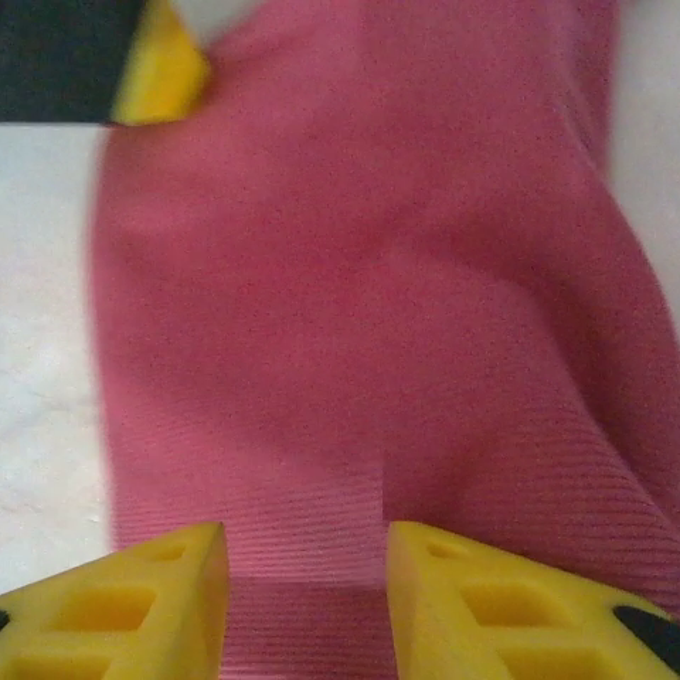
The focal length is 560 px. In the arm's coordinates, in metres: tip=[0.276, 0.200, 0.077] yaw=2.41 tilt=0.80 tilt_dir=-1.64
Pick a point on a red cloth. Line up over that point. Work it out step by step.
Red cloth: at (380, 305)
Spot straight below the gripper: (436, 503)
Gap right in the image ~ -0.005 m
Gap up in the image ~ 0.051 m
Image right, in the arm's axes = (cos(yaw), sin(yaw)) = (cos(2.41), sin(2.41)) = (-0.744, 0.668)
Image up, in the arm's axes = (-sin(yaw), cos(yaw)) = (-0.668, -0.744)
Move = gap right * image right + gap up * image up = -0.005 * (-0.744, 0.668) + 0.051 * (-0.668, -0.744) = (-0.030, -0.041) m
New position = tip + move = (0.276, 0.200) + (-0.030, -0.041) = (0.246, 0.159) m
Length of the move = sqrt((-0.030)**2 + (-0.041)**2) = 0.051 m
Lined up before moving (within 0.02 m)? 0.051 >= 0.02, so no
